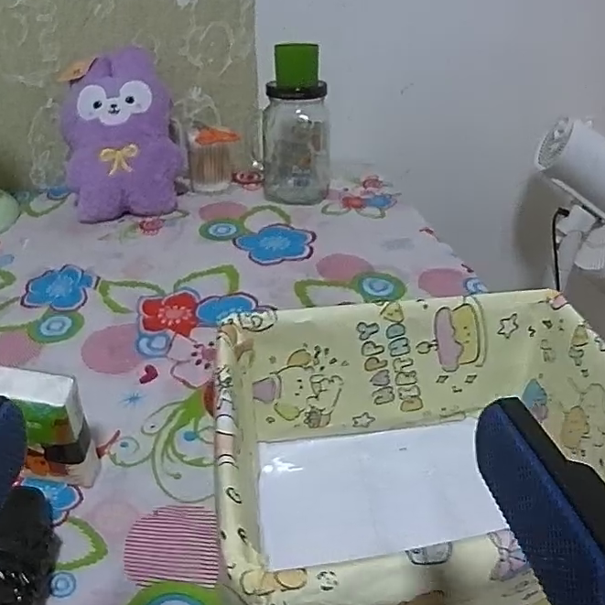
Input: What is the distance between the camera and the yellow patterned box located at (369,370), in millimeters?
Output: 301 millimeters
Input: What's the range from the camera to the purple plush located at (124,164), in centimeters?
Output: 64.1 centimeters
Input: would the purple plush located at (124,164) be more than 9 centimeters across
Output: yes
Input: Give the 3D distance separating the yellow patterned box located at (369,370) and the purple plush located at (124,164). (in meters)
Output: 0.432 meters
